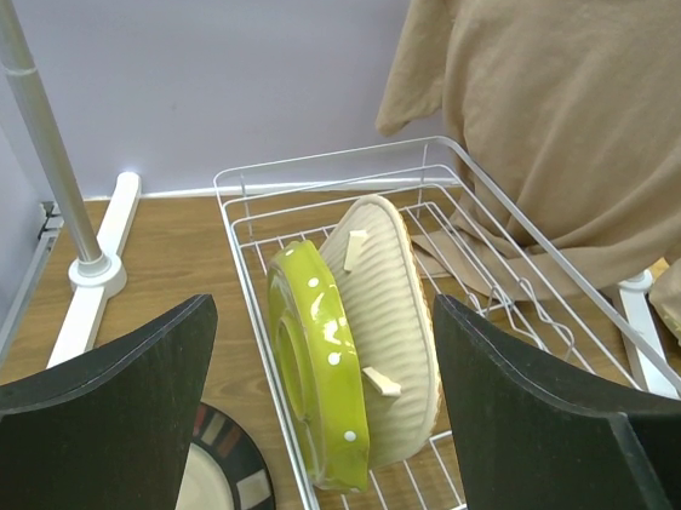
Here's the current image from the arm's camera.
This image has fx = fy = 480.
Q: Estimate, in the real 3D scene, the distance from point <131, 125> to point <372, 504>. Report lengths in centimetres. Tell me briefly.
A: Measured point to point, point <131, 125> and point <372, 504> are 53.8 cm apart.
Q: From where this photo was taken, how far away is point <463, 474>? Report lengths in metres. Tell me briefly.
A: The camera sees point <463, 474> at a depth of 0.118 m.
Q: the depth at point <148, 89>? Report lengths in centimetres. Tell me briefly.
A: The estimated depth of point <148, 89> from the camera is 59.5 cm.
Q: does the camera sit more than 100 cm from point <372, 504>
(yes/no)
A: no
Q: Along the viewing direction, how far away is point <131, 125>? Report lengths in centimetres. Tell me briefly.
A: The camera sees point <131, 125> at a depth of 62.5 cm.
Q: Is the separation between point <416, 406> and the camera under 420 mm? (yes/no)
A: yes
